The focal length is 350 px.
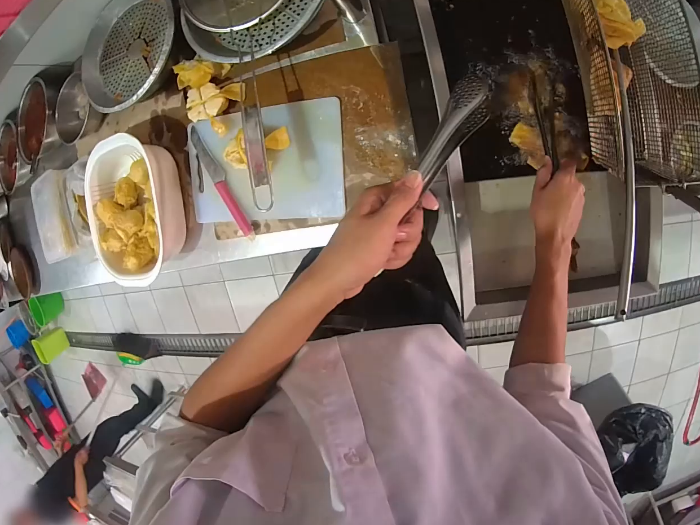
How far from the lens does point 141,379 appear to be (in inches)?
78.21

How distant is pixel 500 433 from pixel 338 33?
0.570m

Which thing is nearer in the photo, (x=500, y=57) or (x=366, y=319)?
(x=366, y=319)

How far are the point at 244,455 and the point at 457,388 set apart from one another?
200 mm

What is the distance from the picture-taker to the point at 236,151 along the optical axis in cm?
50.0

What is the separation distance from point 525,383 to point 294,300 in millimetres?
306

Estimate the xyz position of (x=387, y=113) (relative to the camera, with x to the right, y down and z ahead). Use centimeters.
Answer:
(5.5, -22.4, 48.6)

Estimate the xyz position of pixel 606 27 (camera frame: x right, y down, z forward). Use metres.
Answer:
(0.359, -0.335, 0.301)

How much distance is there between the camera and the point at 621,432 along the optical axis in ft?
3.064

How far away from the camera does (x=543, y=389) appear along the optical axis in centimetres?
36.2

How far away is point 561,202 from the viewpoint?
408 mm

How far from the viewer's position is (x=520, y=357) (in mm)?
418

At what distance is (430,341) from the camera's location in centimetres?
34.3

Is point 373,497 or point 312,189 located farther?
point 312,189

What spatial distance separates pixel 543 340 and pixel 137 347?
2.306 meters

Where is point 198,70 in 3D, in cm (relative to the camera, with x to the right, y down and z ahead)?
(-26.1, -32.3, 48.1)

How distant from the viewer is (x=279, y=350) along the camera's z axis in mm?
317

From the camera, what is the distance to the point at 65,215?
0.629 m

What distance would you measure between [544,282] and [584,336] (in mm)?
1309

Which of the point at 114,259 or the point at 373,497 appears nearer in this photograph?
the point at 373,497

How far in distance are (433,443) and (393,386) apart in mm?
63
